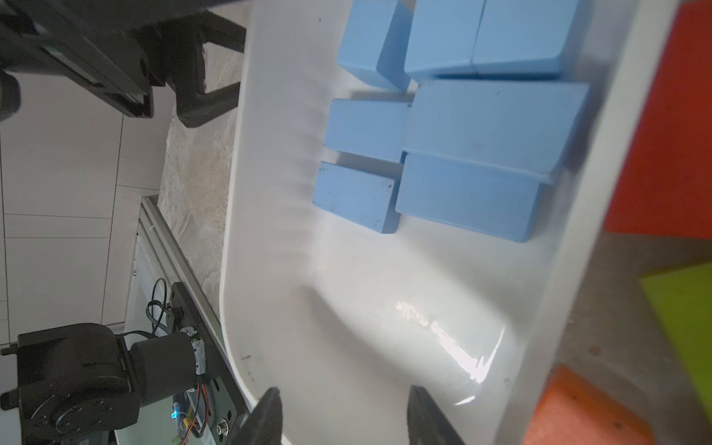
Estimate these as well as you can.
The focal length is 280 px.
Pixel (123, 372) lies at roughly 0.254 m from the camera.
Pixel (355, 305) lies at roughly 0.188 m from the camera.
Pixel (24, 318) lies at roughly 0.474 m from the camera.
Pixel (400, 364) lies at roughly 0.167 m from the camera.
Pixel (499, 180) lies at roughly 0.117 m from the camera.
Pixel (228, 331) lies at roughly 0.169 m from the camera.
